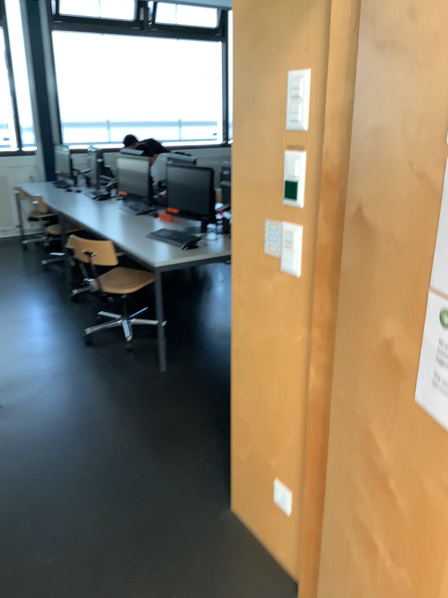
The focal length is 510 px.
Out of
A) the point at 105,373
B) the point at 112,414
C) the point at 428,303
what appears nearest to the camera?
the point at 428,303

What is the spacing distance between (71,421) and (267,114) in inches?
79.5

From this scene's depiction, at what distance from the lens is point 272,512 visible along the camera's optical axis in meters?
1.74

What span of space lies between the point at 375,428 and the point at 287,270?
21.7 inches

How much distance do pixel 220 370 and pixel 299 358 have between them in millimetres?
1884

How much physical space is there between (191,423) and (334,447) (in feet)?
5.27

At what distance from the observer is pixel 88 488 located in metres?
2.27

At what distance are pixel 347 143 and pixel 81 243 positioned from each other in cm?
265

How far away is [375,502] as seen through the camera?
1069 millimetres

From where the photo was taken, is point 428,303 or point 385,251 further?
point 385,251

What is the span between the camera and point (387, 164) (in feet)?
3.12

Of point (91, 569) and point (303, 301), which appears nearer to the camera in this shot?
point (303, 301)

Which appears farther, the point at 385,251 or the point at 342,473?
the point at 342,473

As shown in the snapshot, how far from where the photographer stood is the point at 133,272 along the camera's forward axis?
3631mm

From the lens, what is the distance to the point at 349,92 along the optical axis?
3.62ft

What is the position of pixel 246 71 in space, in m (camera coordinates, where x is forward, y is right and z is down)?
(1.46, 0.06, -0.65)

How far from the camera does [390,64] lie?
91cm

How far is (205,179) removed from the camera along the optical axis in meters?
3.62

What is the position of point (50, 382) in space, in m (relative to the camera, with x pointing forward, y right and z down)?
(3.17, -1.07, 0.52)

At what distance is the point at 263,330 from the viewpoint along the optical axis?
1.62 metres

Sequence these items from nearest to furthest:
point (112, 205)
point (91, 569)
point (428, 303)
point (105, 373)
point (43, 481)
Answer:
point (428, 303), point (91, 569), point (43, 481), point (105, 373), point (112, 205)

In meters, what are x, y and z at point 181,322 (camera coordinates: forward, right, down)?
(4.14, -0.34, 0.19)

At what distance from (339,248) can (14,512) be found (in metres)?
1.78
